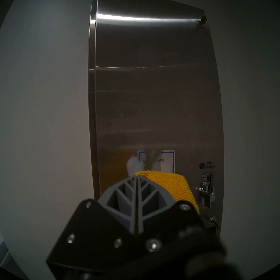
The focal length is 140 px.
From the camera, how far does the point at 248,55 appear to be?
429 millimetres

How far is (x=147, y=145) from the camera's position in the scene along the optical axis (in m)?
0.286

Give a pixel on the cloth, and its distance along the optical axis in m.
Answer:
(171,187), 0.123 m

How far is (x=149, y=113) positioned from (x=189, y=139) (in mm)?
108

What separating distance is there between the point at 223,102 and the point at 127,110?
0.307m

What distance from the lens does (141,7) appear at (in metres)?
0.281

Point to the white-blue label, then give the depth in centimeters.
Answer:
(165, 161), 29.5 centimeters

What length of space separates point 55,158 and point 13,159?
10.5cm

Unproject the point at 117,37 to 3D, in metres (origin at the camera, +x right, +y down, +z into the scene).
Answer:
(-0.047, -0.219, 0.270)

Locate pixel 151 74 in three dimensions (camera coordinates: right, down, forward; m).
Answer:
(0.026, -0.142, 0.287)

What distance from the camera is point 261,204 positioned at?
1.442 ft

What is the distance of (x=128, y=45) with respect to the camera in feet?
0.904

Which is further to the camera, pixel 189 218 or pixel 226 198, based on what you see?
pixel 226 198

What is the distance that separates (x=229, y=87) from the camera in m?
0.402

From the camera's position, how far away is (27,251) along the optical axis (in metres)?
0.268

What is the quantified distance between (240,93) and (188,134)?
283 millimetres

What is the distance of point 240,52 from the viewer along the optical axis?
419mm

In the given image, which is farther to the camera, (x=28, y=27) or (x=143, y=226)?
(x=28, y=27)
